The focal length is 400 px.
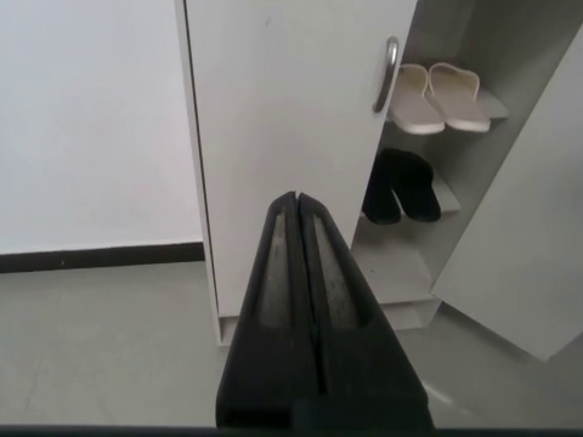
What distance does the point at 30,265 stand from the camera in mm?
972

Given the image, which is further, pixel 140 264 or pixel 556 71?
pixel 140 264

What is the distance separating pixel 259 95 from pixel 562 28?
415 mm

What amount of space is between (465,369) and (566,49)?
2.290 feet

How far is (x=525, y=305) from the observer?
0.767m

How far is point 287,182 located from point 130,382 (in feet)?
1.963

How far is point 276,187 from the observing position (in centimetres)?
56.9

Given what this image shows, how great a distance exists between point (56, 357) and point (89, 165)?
441 millimetres

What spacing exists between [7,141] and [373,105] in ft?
2.300

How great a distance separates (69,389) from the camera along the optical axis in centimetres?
81.8

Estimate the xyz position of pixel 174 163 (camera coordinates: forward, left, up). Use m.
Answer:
(0.846, 0.254, 0.119)

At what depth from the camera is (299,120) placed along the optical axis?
500mm

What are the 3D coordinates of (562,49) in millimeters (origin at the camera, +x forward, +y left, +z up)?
(551, -355, 223)

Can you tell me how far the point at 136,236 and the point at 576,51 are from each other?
906 millimetres

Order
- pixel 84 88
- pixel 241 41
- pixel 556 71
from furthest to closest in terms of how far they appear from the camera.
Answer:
1. pixel 84 88
2. pixel 556 71
3. pixel 241 41

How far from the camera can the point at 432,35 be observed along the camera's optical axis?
75.9 cm

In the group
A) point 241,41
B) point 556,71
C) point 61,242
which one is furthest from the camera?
point 61,242

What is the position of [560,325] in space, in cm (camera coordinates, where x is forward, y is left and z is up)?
(74.6, -48.2, -19.4)

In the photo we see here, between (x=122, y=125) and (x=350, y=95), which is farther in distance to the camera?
(x=122, y=125)

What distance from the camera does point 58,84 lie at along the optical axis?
0.691 m

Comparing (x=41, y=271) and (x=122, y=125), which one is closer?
(x=122, y=125)

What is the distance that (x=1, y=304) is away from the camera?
0.929 metres

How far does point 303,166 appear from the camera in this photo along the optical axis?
55.5 cm
